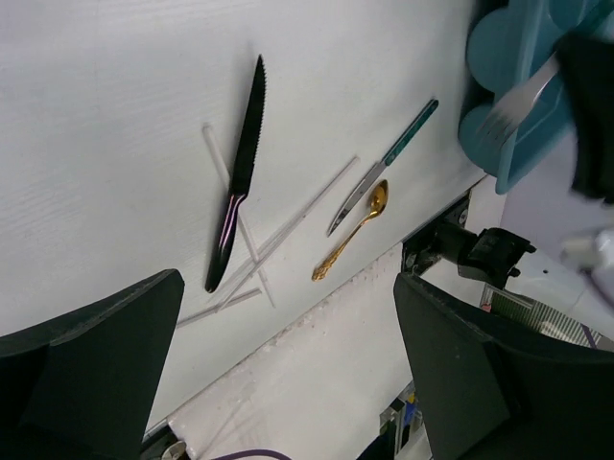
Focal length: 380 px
side offset from the gripper to the gold spoon @ (380, 192) = 10.4 cm right
the dark serrated knife @ (250, 134) sideways correction = 3.9 cm left
the gold spoon @ (380, 192) offset from fingertips along pointing direction = 27.2 cm
the dark serrated knife @ (250, 134) depth along approach from the jaw tips = 17.9 cm
